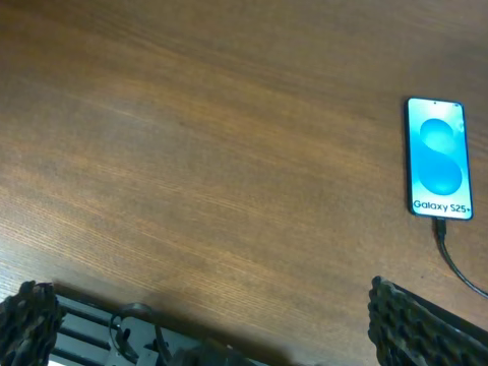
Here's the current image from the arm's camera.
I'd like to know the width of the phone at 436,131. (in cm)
around 7.8 centimetres

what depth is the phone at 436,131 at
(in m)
around 0.422 metres

